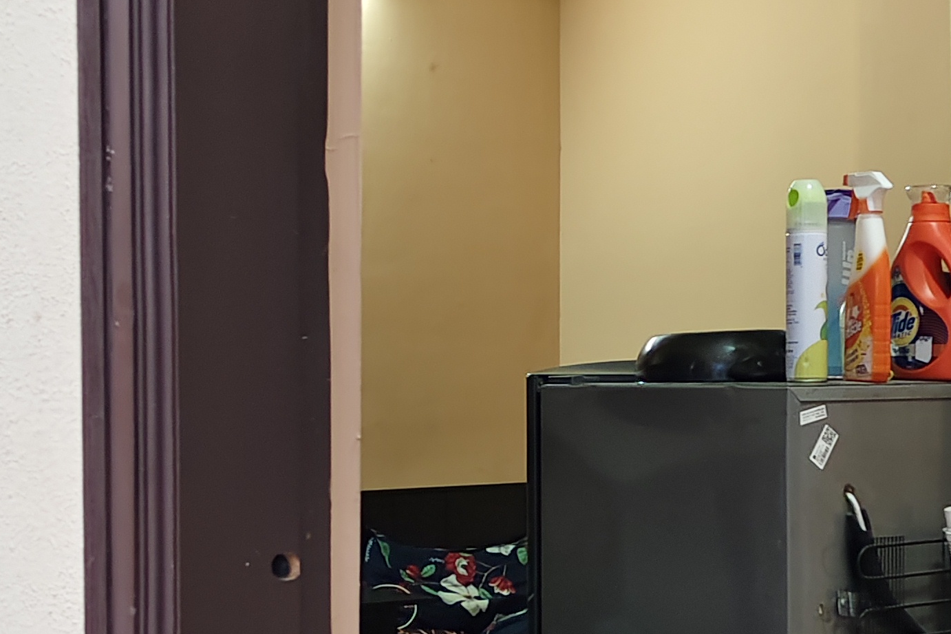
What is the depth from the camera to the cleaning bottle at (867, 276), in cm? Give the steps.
Opposite edges: (867, 171), (867, 380)
Physical span parallel to the image plane ~ 25.8 cm
Span in the image = 380 - 171 = 209 px
Focal length ~ 1950 px
Depth = focal length * physical span / span in the image = 1950 * 25.8 / 209 = 240.7 cm
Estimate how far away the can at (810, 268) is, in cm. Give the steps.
Opposite edges: (807, 180), (806, 381)
Physical span parallel to the image plane ~ 24.4 cm
Span in the image = sqrt((807 - 806)**2 + (381 - 180)**2) = 201 px
Depth = focal length * physical span / span in the image = 1950 * 24.4 / 201 = 236.7 cm
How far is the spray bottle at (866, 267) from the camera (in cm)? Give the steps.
Opposite edges: (868, 172), (866, 380)
Physical span parallel to the image plane ~ 25.8 cm
Span in the image = sqrt((868 - 866)**2 + (380 - 172)**2) = 208 px
Depth = focal length * physical span / span in the image = 1950 * 25.8 / 208 = 241.9 cm
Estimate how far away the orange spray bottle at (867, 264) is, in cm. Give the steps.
Opposite edges: (867, 172), (867, 380)
Physical span parallel to the image plane ~ 25.7 cm
Span in the image = 380 - 172 = 208 px
Depth = focal length * physical span / span in the image = 1950 * 25.7 / 208 = 240.9 cm
